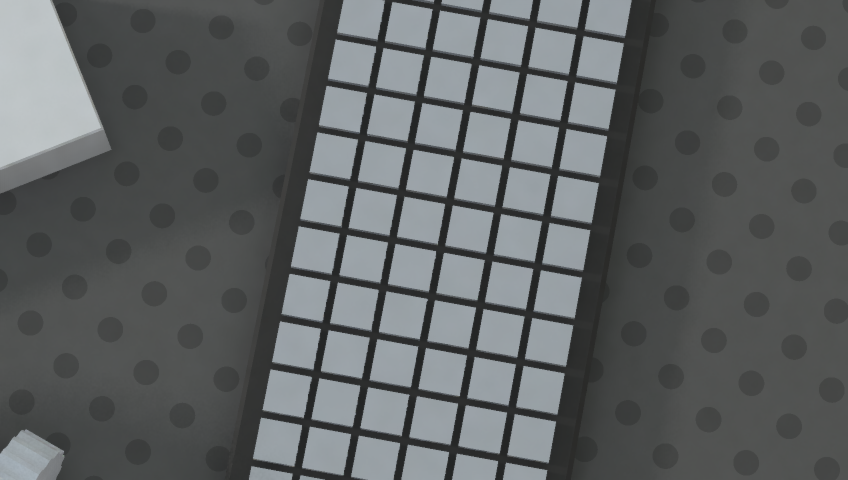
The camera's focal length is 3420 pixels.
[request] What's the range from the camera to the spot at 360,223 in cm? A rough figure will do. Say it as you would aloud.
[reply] one hundred thirty-two centimetres
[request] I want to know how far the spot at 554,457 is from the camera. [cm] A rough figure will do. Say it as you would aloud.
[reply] one hundred thirty centimetres
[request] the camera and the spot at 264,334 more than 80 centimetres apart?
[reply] yes
